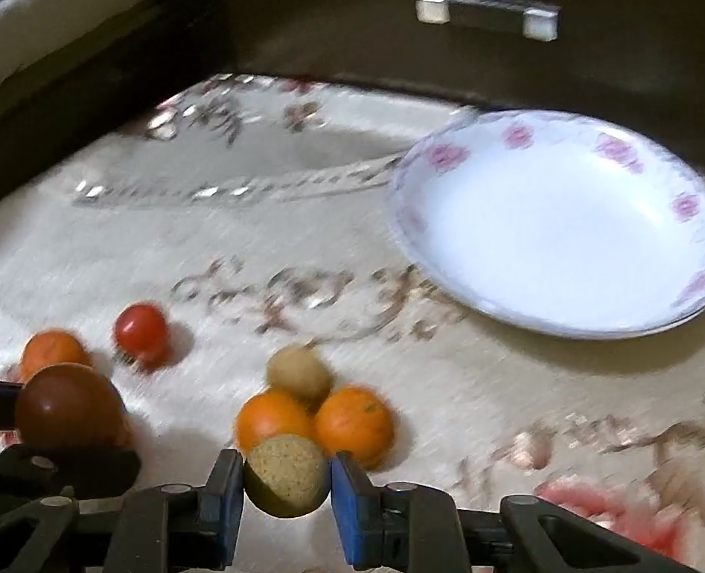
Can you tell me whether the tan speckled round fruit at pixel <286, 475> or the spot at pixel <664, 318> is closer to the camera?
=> The tan speckled round fruit at pixel <286, 475> is closer.
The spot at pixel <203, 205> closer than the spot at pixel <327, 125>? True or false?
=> true
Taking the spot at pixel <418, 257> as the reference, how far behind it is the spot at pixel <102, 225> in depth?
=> It's 8.7 cm farther away.
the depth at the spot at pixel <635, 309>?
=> 23.2 cm or so.
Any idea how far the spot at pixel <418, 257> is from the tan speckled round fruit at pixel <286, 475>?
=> Estimated: 13.2 cm.
